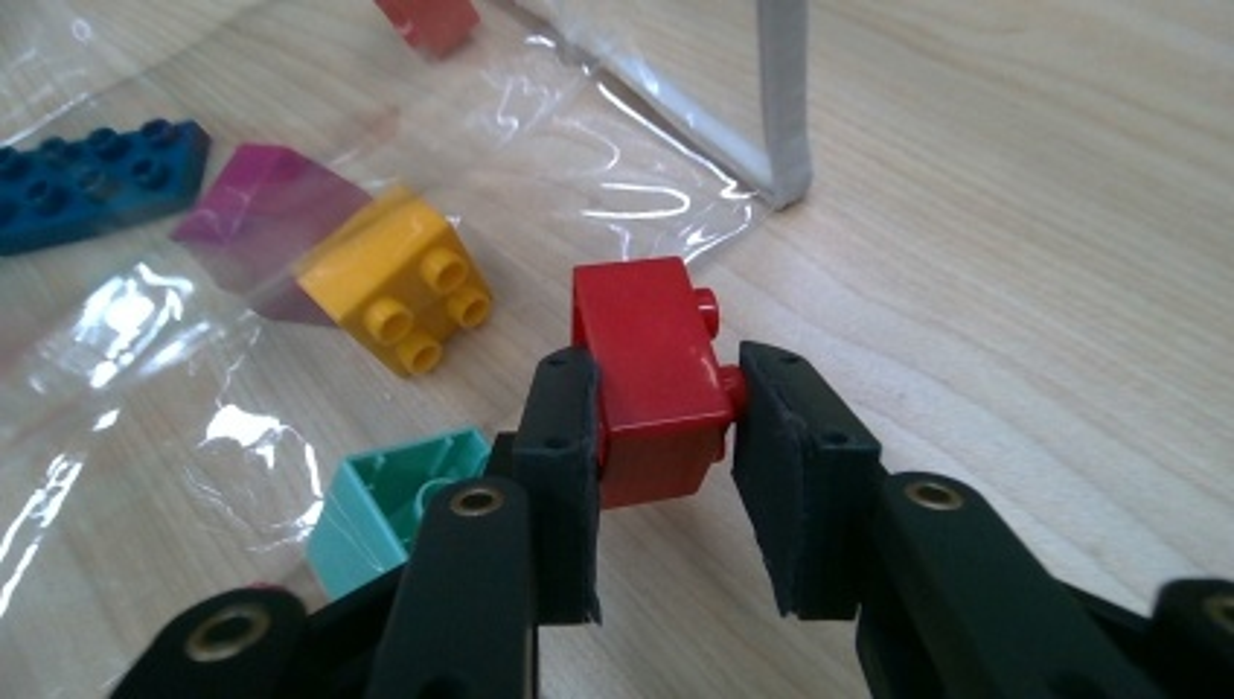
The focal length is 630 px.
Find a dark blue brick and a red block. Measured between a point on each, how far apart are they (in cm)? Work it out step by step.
Dark blue brick: at (91, 184), depth ≈ 18.3 cm
Red block: at (644, 316), depth ≈ 9.8 cm
Difference across the image ≈ 16.3 cm
Depth difference = 18.3 - 9.8 = 8.5 cm
Straight-line distance = √(difference across the image² + depth difference²) = √(16.3² + 8.5²) = 18.4 cm
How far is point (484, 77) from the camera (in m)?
0.198
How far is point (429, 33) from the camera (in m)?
0.193
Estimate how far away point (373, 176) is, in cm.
18.6
